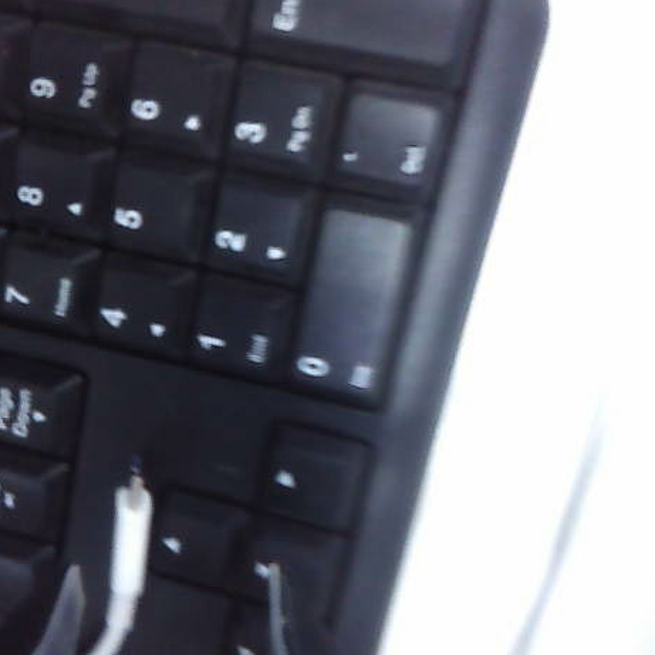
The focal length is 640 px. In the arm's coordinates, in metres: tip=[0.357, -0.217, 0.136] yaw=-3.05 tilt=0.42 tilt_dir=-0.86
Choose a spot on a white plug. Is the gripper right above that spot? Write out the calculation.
White plug: pixel (130, 534)
Where the gripper would land: (225, 489)
Offset right in the image: about -0.016 m
Offset up in the image: about -0.007 m
Image right, in the arm's axes = (cos(yaw), sin(yaw)) = (cos(-3.05), sin(-3.05)) = (-0.996, -0.091)
Image up, in the arm's axes = (-sin(yaw), cos(yaw)) = (0.091, -0.996)
Move = offset right * image right + offset up * image up = -0.016 * (-0.996, -0.091) + (-0.007) * (0.091, -0.996) = (0.015, 0.008) m
Target = tip + move = (0.357, -0.217) + (0.015, 0.008) = (0.372, -0.209) m
Distance to move = sqrt(0.015^2 + 0.008^2) = 0.017 m
Lined up (within 0.02 m)? 0.017 < 0.02, so yes
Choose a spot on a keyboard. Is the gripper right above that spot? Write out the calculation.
Keyboard: pixel (196, 185)
Where the gripper would land: (225, 489)
Offset right in the image: about -0.006 m
Offset up in the image: about 0.057 m
Image right, in the arm's axes = (cos(yaw), sin(yaw)) = (cos(-3.05), sin(-3.05)) = (-0.996, -0.091)
Image up, in the arm's axes = (-sin(yaw), cos(yaw)) = (0.091, -0.996)
Move = offset right * image right + offset up * image up = -0.006 * (-0.996, -0.091) + 0.057 * (0.091, -0.996) = (0.011, -0.056) m
Target = tip + move = (0.357, -0.217) + (0.011, -0.056) = (0.368, -0.273) m
Distance to move = sqrt(0.011^2 + (-0.056)^2) = 0.057 m
Lined up (within 0.02 m)? 0.057 >= 0.02, so no
